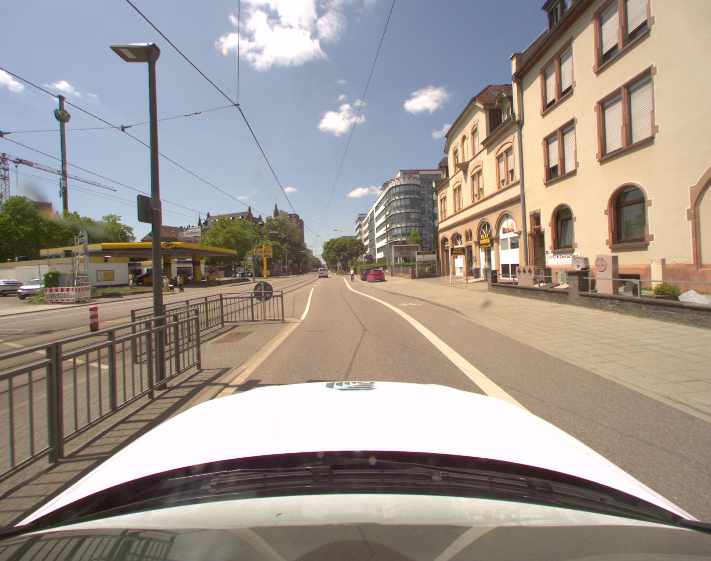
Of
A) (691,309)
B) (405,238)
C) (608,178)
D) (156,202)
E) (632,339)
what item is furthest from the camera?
(405,238)

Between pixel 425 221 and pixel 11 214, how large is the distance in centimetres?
8362

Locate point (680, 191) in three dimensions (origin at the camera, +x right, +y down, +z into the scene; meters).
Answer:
(9.40, -2.55, 8.97)

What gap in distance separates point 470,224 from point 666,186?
14692 mm

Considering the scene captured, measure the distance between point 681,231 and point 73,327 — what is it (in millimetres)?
18973

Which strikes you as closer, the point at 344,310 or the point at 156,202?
the point at 156,202

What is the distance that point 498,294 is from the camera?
13.0 meters

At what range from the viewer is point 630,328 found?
6.34 m

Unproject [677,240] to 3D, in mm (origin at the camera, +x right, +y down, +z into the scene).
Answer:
(9455, -1172, 9179)

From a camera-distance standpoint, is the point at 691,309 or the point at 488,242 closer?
the point at 691,309

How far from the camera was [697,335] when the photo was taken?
5.57 metres

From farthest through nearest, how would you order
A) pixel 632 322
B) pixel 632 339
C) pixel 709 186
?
pixel 709 186, pixel 632 322, pixel 632 339

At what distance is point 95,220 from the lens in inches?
2738

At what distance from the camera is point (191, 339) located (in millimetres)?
4555

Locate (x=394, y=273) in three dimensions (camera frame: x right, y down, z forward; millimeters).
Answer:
(5492, -1073, 43139)

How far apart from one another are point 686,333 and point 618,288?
3.66 m

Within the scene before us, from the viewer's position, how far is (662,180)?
30.9ft

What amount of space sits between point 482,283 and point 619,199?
8.60 metres

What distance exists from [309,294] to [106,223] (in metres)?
76.8

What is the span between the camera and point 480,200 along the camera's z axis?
71.9 feet

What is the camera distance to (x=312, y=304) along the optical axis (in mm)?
13013

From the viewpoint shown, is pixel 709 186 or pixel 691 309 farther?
pixel 709 186

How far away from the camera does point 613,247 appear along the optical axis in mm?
11365
